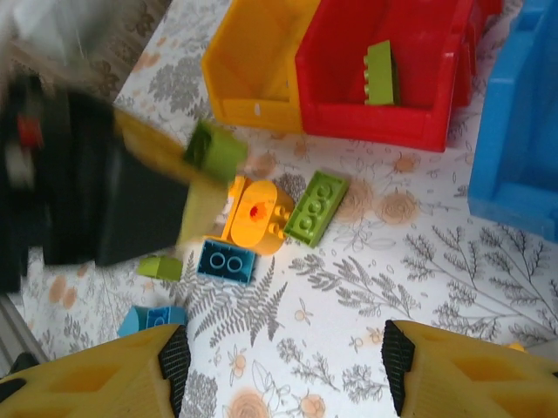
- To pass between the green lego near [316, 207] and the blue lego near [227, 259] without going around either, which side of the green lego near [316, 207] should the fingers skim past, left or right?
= left
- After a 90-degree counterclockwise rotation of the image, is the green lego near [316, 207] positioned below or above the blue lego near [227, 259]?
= above
